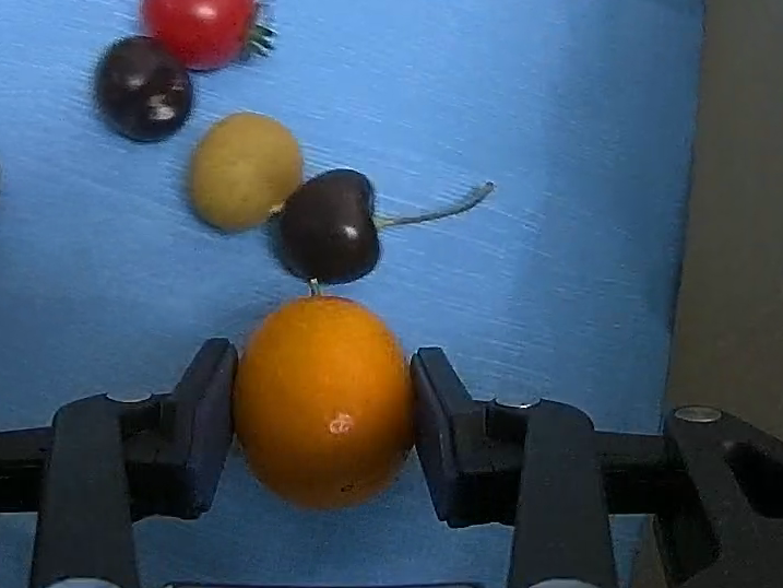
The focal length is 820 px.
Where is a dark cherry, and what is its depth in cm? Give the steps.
Location: (142, 82)
Edges: (104, 52), (179, 127)
Size in pixels = √((179 - 104)² + (127 - 52)²) = 106 px
Actual size ≈ 2.8 cm
Distance = focal length × actual size / size in pixels = 820 × 2.8 / 106 = 21.7 cm
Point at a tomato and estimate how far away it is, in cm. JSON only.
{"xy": [202, 8], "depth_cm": 21.4}
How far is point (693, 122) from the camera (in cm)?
23.8
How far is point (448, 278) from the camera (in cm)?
20.1
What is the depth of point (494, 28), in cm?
24.9
